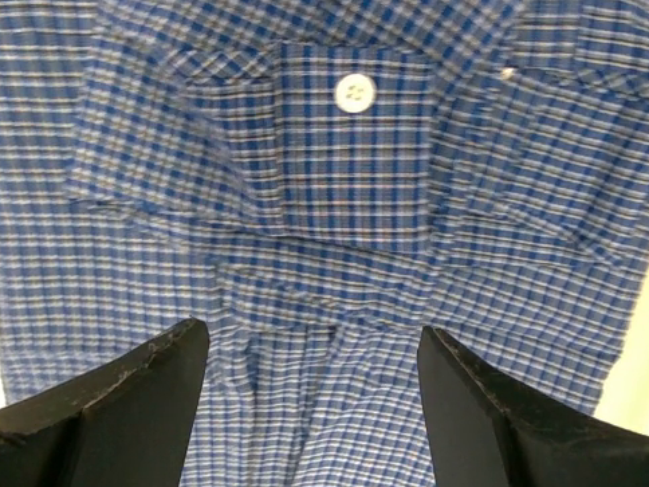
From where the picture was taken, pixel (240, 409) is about 260mm away.
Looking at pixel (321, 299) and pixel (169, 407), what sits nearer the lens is pixel (169, 407).
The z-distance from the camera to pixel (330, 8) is 198mm.
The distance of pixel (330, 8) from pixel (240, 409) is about 186mm.
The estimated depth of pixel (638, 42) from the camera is 204mm.
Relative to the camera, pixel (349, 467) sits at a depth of 271mm.
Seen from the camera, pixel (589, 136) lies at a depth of 213mm.
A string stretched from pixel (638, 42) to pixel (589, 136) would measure 38mm.
